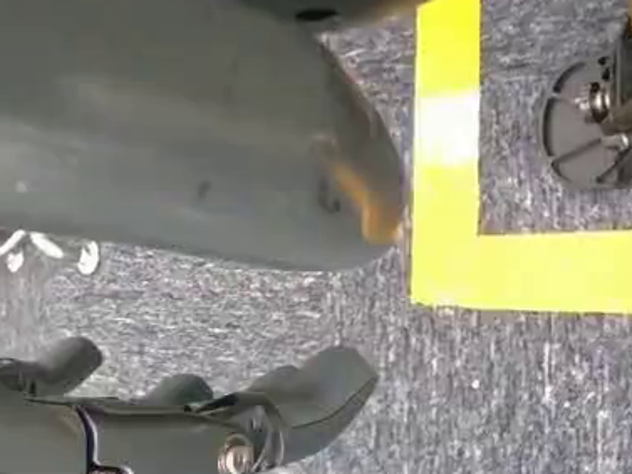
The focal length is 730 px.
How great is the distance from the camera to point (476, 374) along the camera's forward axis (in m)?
0.657

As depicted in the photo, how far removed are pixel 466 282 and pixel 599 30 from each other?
0.227 m

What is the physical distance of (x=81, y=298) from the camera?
973 mm

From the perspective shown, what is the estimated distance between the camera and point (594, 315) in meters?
0.606

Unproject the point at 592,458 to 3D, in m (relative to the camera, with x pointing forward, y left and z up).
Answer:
(0.598, -0.205, -0.169)

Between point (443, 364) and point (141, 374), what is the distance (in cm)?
40.0

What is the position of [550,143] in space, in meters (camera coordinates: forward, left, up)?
(0.636, -0.185, 0.076)

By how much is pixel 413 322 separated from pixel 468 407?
89mm

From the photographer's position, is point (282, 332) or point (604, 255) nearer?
point (604, 255)

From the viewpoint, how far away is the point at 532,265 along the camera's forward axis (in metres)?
0.638

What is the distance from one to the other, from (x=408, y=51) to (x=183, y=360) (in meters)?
0.428

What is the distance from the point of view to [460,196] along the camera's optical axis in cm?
68.1

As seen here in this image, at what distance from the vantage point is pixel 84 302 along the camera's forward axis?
969 mm

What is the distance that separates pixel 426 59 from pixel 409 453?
36.5 cm

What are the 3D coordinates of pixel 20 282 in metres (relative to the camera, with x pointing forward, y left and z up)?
(1.043, 0.448, -0.069)

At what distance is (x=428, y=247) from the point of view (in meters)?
0.693

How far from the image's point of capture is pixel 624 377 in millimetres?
591

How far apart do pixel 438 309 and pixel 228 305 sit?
0.253 m

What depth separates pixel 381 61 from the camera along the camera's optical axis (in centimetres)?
74.1
